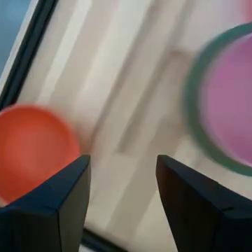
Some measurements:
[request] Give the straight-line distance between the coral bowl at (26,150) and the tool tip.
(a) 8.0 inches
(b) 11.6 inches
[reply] b
